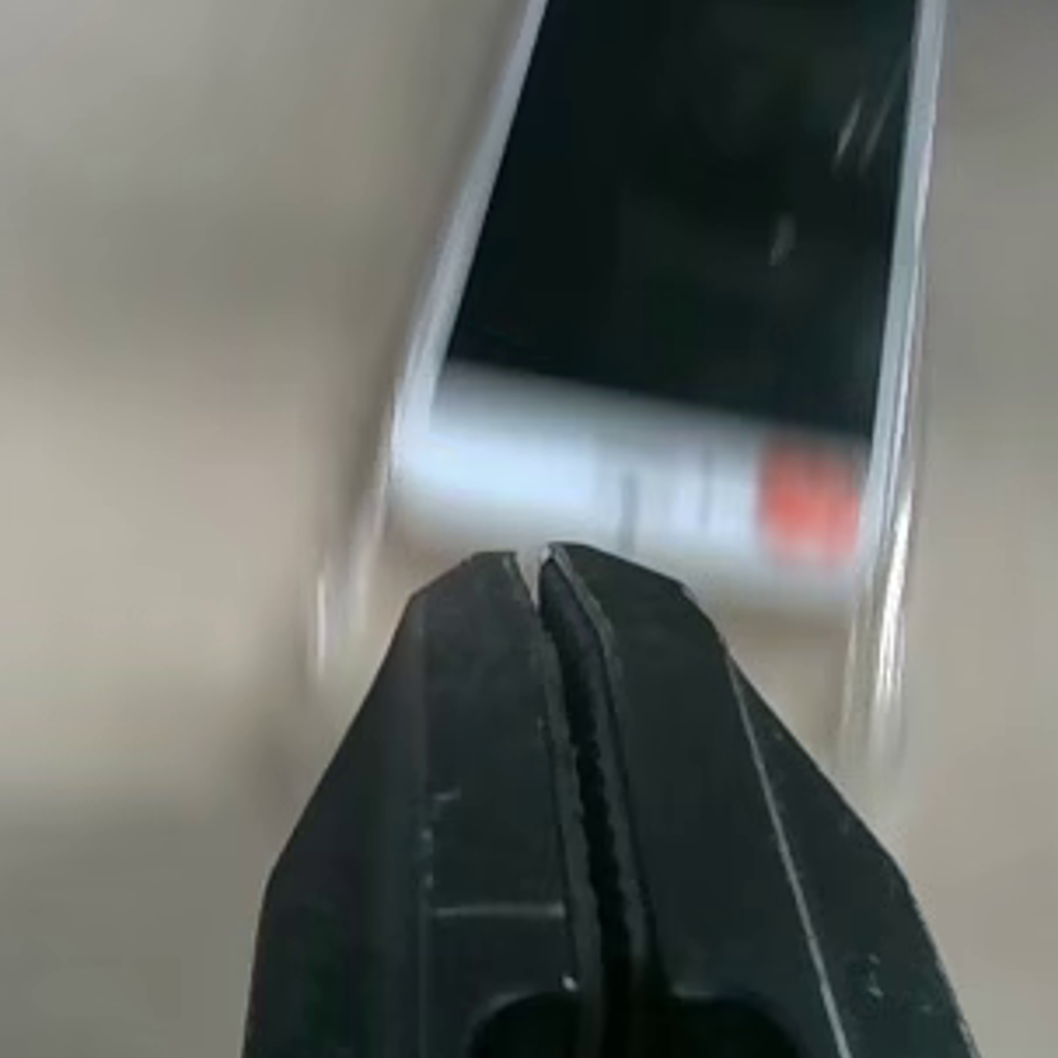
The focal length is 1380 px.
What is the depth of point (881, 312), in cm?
16.1
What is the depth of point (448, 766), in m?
0.069
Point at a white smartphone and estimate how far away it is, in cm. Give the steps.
Pixel: (665, 333)
Edges: (469, 167), (919, 249)
Apparent span = √((919 - 469)² + (249 - 167)²) = 457 px
Real span ≈ 5.6 cm
Depth = focal length × real span / apparent span = 1380 × 5.6 / 457 = 16.9 cm
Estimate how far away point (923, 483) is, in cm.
15.1
